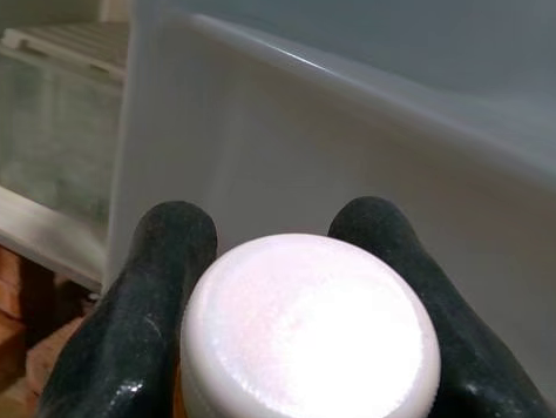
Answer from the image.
<question>Is the spot at pixel (161,243) farther from the camera than the white screw cap at (310,346), or is it the other way around?</question>
<answer>The spot at pixel (161,243).</answer>
<question>Checking: how far is the spot at pixel (385,285) from my camera right now?</question>
<answer>~2.4 in.</answer>
<question>Depth comparison between the spot at pixel (4,361) and the spot at pixel (210,290): which is farther?</question>
<answer>The spot at pixel (4,361).</answer>
<question>So is the spot at pixel (165,5) further from the camera than 21 in, would you say? True or false?</question>
<answer>False.</answer>
